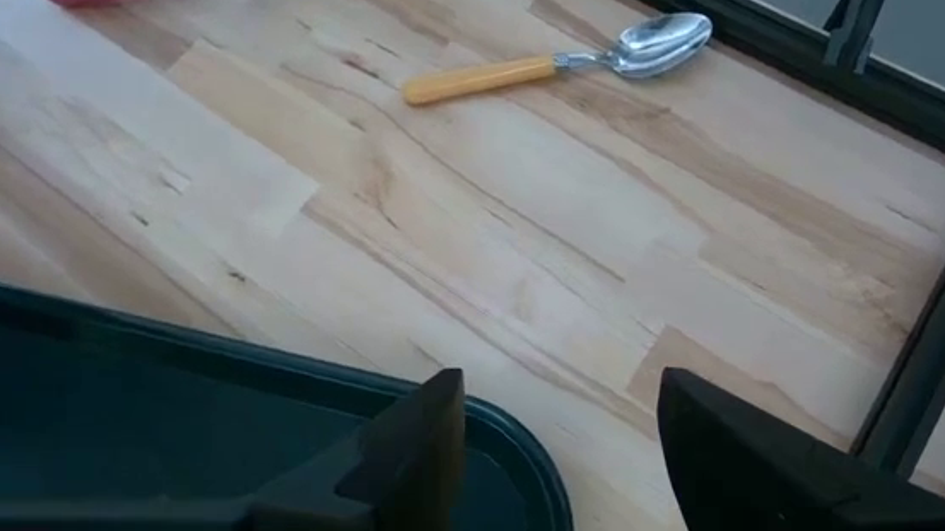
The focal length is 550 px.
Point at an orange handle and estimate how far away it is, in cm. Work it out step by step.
Pixel: (433, 87)
Edges: (404, 93), (553, 62)
Size in pixels = sqrt((553 - 404)^2 + (93 - 62)^2) = 152 px
True size ≈ 9.7 cm
Distance = focal length * true size / size in pixels = 550 * 9.7 / 152 = 35.1 cm
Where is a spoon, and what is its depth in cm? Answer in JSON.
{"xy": [665, 40], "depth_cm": 33.6}
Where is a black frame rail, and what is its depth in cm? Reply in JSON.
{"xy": [821, 57], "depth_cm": 32.9}
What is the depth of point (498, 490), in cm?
27.2
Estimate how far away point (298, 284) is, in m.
0.32
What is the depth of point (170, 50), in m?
0.38
